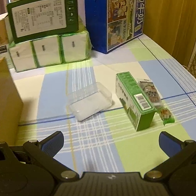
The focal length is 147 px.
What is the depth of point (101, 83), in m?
0.37
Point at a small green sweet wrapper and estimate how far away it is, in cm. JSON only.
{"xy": [166, 116], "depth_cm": 28.8}
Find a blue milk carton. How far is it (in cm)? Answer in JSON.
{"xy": [116, 17], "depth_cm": 43.9}
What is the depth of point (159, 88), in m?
0.37
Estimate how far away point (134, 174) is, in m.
0.06
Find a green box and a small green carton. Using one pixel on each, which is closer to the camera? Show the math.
Green box: at (43, 21), depth ≈ 33.7 cm
Small green carton: at (135, 100), depth ≈ 25.8 cm
Depths: 25.8 < 33.7
Closer to the camera: small green carton
